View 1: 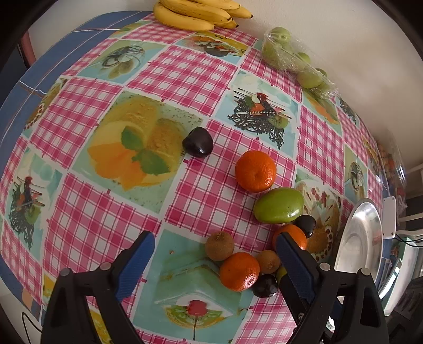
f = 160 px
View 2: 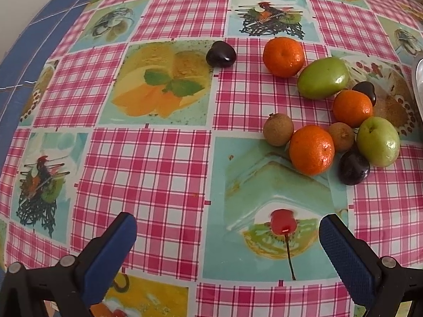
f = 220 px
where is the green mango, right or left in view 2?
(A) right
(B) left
A
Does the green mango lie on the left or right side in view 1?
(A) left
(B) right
B
